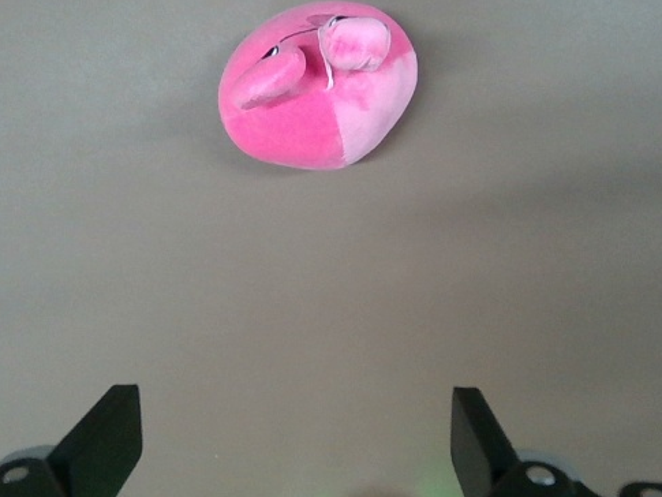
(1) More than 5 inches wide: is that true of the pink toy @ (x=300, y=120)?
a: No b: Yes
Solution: b
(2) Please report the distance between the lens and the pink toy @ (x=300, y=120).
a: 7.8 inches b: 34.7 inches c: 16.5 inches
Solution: c
